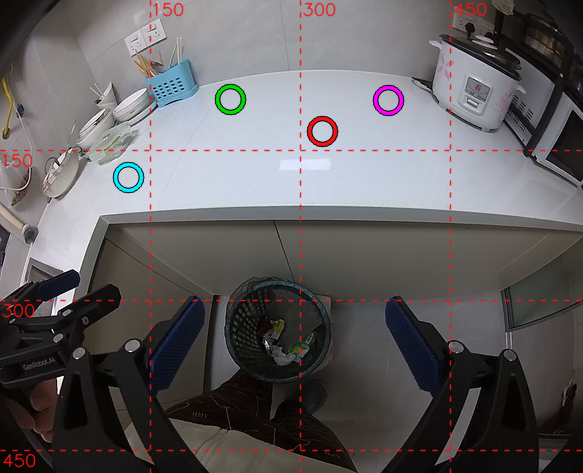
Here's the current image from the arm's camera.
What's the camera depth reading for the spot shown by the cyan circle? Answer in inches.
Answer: 16 inches.
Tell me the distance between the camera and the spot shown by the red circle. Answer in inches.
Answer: 16 inches.
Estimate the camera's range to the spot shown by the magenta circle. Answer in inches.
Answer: 18 inches.
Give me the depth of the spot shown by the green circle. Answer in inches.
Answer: 20 inches.
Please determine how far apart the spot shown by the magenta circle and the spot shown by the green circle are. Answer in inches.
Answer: 16 inches.
